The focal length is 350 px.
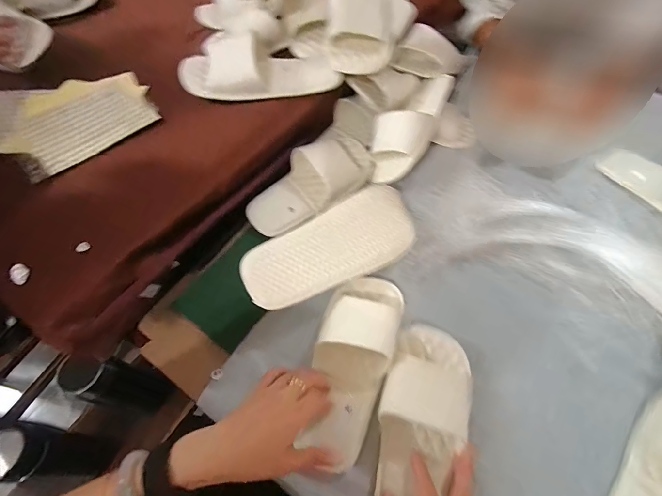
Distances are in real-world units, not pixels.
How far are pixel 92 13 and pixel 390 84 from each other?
715 mm

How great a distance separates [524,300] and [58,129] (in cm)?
72.4

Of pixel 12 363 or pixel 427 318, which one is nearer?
pixel 427 318

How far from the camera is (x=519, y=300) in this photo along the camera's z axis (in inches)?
18.78

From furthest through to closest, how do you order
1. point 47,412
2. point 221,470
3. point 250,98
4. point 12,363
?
point 47,412, point 12,363, point 250,98, point 221,470

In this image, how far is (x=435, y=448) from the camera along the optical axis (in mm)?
386

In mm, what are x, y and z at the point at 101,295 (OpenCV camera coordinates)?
(-264, 54, 399)

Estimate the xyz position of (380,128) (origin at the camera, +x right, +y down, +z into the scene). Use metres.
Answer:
(0.083, -0.201, 0.585)

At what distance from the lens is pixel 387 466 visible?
37.6 centimetres

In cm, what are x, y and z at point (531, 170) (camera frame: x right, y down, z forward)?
(36.0, -13.9, 62.3)

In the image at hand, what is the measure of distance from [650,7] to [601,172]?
0.393 m

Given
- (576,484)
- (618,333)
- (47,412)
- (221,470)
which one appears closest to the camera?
(221,470)

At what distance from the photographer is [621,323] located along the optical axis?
17.88 inches

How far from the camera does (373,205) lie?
505 millimetres

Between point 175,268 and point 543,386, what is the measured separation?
515 millimetres

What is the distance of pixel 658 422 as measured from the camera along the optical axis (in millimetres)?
387

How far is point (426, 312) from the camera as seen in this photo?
18.93 inches

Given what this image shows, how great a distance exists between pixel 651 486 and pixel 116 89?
35.24 inches

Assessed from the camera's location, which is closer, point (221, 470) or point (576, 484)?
point (221, 470)

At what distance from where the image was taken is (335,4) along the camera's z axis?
57.2cm

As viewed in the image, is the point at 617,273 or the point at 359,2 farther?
the point at 359,2

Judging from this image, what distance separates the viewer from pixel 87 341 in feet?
1.290

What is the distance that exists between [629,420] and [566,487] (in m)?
0.112
